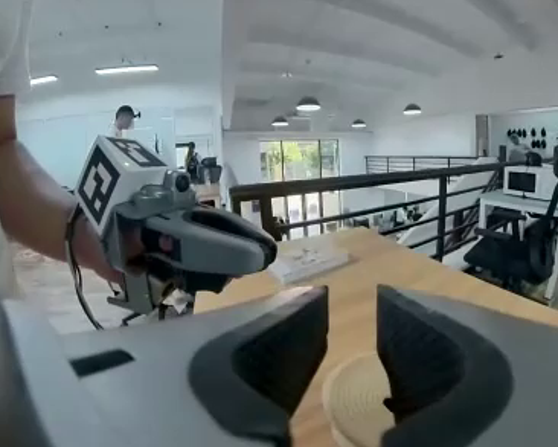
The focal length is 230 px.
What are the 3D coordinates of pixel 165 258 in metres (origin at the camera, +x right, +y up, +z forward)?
(-0.096, -0.031, 0.200)

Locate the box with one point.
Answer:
(359, 400)

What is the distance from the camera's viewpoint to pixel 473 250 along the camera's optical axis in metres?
1.244

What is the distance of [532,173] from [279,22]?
449.4 cm

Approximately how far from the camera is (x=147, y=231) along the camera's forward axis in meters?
0.193

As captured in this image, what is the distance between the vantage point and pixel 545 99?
2.280 meters

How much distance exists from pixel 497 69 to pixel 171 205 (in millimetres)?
6859

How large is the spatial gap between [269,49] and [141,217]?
5347 millimetres

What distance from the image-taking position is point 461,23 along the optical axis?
2264mm

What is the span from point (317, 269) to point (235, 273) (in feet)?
2.121

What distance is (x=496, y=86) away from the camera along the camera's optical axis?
3.205 metres

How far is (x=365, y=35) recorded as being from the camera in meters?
3.439

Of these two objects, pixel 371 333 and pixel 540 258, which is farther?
pixel 540 258

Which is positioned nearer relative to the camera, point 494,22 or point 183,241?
point 183,241

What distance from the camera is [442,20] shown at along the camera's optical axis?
92.70 inches

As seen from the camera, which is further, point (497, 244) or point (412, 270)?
point (497, 244)

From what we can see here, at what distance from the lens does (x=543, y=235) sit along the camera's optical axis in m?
0.764

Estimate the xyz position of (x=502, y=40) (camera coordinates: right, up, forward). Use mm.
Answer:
(4404, 3732, 2255)
